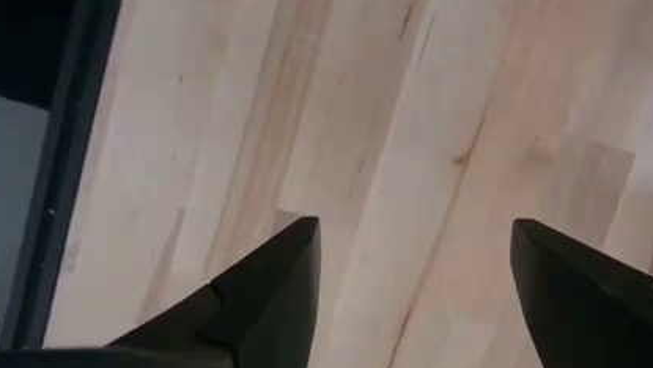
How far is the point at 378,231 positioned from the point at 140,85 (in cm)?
14.0

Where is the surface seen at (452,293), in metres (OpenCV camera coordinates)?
(0.069, 0.060, 0.279)

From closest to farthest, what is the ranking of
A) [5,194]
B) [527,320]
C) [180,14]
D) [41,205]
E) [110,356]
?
[110,356] < [527,320] < [180,14] < [41,205] < [5,194]

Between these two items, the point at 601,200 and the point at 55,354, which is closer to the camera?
the point at 55,354

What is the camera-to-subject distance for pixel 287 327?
79 mm

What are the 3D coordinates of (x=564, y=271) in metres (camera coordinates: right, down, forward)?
(0.039, 0.014, 0.082)

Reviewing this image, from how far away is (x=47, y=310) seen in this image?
28.4 centimetres

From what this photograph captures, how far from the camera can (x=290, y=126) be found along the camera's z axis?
0.262 meters

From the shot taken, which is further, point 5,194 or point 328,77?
point 5,194

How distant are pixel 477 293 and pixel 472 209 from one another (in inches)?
1.87

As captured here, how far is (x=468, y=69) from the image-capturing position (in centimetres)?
25.4

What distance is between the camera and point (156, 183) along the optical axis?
0.269m

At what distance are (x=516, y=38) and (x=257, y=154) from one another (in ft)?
0.476

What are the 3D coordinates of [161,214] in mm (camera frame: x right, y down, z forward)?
(-83, 15, 273)

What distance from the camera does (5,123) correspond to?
1.034 ft

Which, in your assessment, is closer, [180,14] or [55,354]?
[55,354]

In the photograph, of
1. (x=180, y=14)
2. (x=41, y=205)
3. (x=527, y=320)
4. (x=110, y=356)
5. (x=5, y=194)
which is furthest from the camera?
(x=5, y=194)

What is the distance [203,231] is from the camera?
0.900 feet

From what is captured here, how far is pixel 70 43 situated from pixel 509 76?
0.712 feet

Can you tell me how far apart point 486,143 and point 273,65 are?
4.59 inches

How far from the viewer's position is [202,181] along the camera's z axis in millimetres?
269

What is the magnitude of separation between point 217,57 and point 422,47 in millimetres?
101

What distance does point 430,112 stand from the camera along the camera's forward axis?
0.259 m
